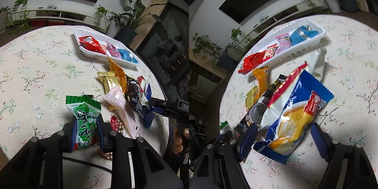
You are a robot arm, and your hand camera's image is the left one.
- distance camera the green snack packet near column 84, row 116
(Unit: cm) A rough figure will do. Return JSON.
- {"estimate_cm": 11}
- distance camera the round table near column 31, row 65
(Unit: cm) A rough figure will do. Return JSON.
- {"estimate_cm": 15}
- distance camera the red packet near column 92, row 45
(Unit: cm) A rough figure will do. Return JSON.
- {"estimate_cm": 21}
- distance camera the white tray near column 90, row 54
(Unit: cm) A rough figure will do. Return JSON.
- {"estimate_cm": 23}
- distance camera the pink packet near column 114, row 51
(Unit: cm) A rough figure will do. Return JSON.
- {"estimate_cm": 31}
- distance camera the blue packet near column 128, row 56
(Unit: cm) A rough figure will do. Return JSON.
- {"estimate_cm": 32}
